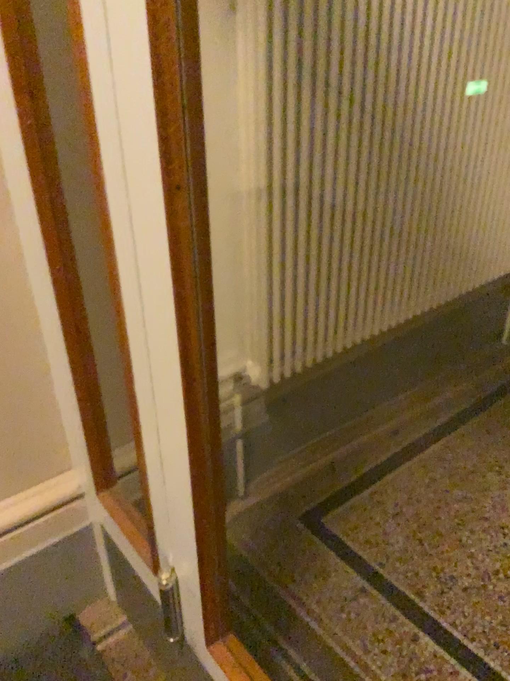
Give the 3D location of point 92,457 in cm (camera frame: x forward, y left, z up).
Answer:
(130, 37, -28)

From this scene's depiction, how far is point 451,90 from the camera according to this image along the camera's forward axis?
5.84 feet

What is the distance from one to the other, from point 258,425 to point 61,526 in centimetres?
73

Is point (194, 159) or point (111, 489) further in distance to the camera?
point (111, 489)

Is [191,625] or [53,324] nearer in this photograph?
[191,625]

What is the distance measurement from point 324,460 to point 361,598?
0.58m

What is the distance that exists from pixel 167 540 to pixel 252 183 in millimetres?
888

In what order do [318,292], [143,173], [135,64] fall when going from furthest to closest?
[318,292], [143,173], [135,64]

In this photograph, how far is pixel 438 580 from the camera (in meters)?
1.63

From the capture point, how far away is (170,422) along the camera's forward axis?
0.86 meters

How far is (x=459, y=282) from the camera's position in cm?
228

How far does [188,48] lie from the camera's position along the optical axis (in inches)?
23.1

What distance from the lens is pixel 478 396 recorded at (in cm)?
242

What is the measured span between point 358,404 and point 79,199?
1445 mm

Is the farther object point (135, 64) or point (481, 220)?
point (481, 220)

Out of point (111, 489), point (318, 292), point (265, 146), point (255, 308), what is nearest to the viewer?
point (111, 489)

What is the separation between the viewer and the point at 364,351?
2.15 meters

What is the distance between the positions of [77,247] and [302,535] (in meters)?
1.11

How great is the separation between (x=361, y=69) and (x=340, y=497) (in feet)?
4.32

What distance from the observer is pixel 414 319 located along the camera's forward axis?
221 centimetres

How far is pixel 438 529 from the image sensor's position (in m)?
1.79

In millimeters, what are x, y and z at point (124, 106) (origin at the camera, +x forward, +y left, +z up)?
(652, 147, 259)

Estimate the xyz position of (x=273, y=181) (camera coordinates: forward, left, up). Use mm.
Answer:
(1481, -51, 394)
